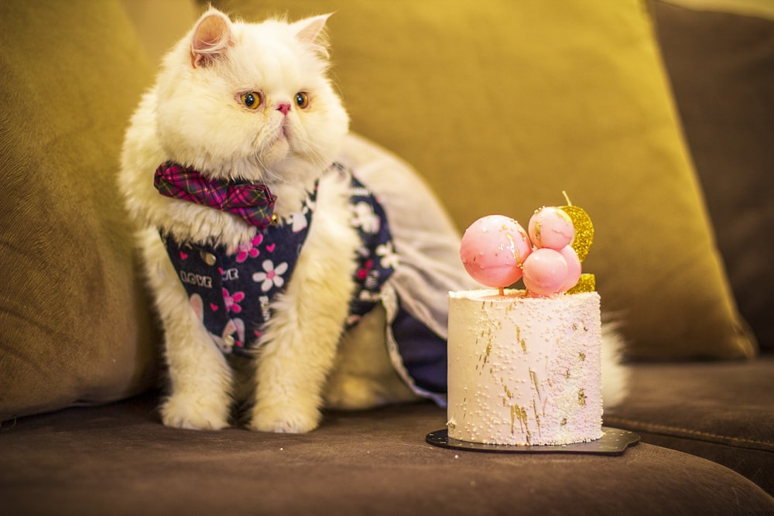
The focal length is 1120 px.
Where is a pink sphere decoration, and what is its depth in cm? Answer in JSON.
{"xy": [494, 251], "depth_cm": 74.2}
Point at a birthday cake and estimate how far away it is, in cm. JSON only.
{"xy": [526, 333], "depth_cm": 72.5}
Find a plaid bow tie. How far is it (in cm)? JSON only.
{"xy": [217, 193], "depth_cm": 79.5}
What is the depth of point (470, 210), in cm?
108.1
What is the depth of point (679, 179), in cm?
113.6
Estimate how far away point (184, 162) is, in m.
0.788
